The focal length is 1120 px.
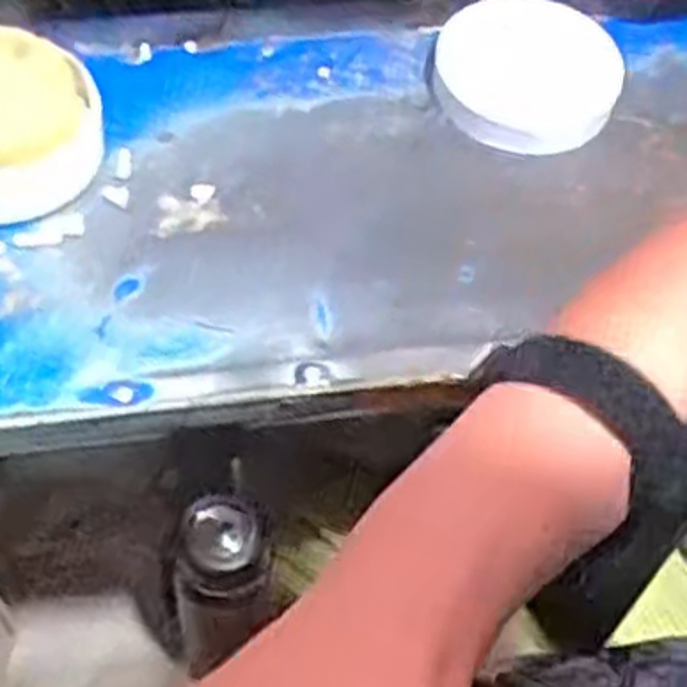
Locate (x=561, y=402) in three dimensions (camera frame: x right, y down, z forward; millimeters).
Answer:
(64, 17, 327)

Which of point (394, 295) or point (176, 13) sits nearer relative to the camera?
point (394, 295)

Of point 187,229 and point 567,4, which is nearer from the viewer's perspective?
point 187,229

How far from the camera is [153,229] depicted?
22.45 inches

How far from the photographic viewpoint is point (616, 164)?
0.615 m

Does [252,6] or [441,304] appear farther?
[252,6]

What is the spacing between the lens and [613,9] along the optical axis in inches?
26.68

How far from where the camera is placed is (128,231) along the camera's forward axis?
566 mm

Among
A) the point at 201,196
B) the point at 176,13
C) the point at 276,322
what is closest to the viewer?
the point at 276,322

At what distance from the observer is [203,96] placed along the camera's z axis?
629 mm

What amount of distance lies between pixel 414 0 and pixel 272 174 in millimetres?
144

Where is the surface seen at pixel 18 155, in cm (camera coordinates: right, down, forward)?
(-16.2, -9.4, 55.4)

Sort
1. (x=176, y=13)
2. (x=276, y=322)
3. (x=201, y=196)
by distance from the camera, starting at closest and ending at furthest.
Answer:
(x=276, y=322)
(x=201, y=196)
(x=176, y=13)

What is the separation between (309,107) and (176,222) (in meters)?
0.114

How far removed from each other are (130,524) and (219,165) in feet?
1.921

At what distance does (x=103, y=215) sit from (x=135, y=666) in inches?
23.57

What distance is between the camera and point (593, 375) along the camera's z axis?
33.3cm

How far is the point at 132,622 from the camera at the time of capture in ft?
3.449

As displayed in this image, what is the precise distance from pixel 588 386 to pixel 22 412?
0.265 meters

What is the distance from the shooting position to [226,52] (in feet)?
2.142

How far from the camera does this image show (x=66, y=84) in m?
0.582

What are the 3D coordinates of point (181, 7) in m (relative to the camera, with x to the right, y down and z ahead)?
(-0.093, -0.194, 0.639)

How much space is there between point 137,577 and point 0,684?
16.8cm
